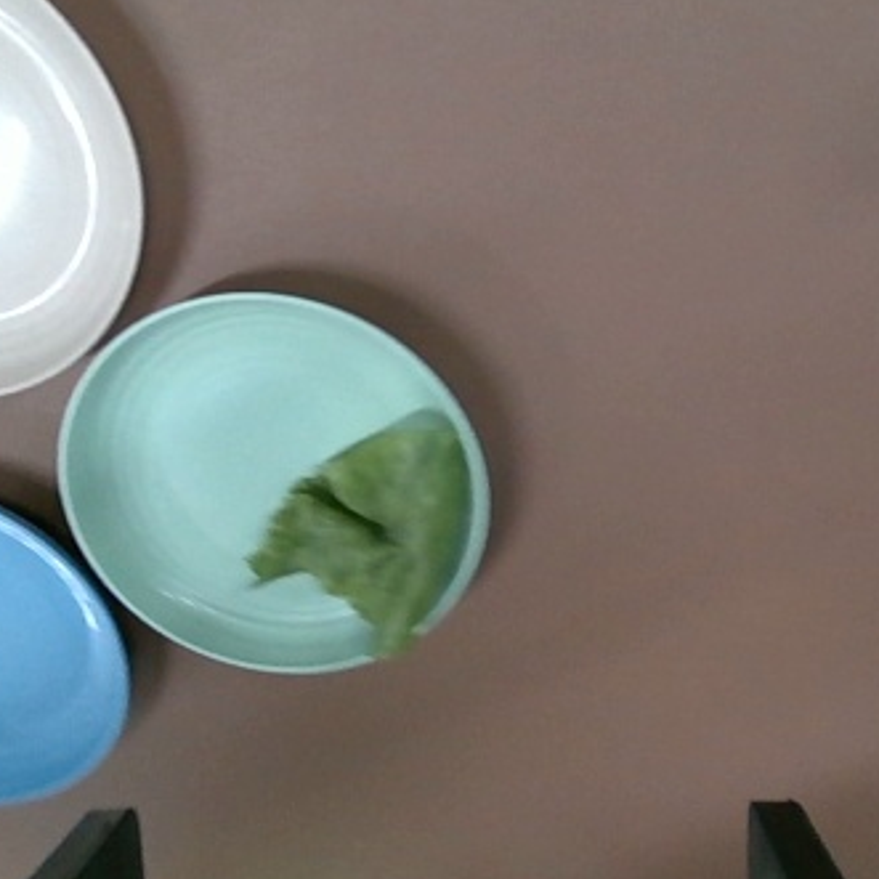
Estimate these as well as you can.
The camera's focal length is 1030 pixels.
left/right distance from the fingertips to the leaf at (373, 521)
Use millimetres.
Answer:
left: 55 millimetres
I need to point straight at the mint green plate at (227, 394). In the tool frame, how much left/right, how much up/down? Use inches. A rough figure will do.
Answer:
left: 5 inches; up: 2 inches
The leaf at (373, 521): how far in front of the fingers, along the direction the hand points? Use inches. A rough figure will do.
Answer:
13 inches
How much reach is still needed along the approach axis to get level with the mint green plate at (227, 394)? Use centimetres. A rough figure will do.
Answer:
32 centimetres
